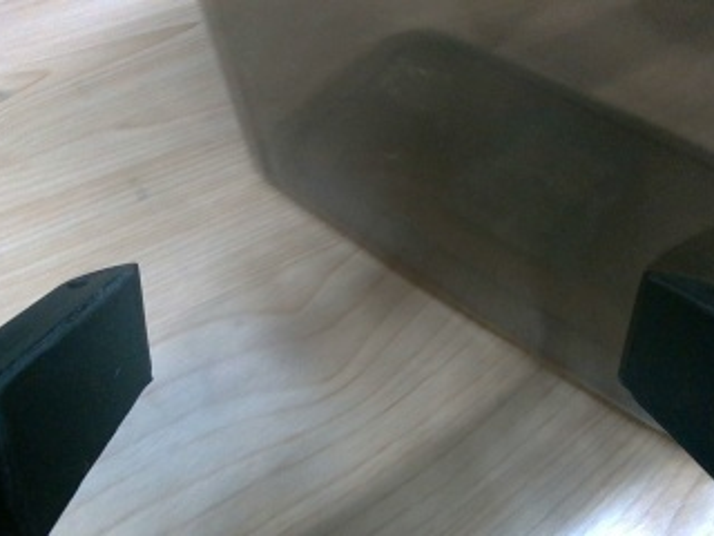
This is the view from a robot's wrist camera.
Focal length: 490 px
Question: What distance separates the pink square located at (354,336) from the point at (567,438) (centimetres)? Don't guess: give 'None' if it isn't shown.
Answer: None

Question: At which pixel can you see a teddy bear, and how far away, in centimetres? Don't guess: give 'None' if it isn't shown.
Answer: None

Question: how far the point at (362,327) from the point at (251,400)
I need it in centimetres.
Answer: 4 centimetres

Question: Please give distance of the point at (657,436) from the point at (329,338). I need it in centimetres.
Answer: 10 centimetres

